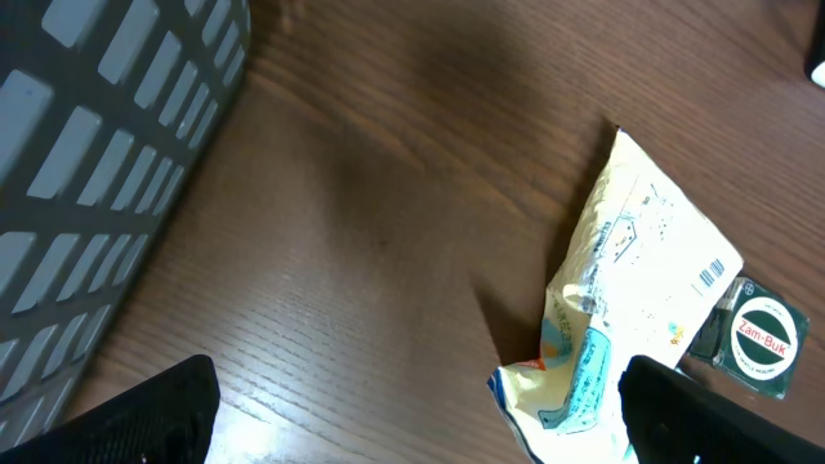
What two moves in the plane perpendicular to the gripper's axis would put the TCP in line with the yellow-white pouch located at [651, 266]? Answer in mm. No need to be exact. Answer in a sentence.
You'd move 142 millimeters to the right and 56 millimeters down.

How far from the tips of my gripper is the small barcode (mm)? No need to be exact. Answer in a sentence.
That's about 257 millimeters.

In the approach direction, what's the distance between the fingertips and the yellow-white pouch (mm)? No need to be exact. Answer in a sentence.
That'd be 145 millimeters.

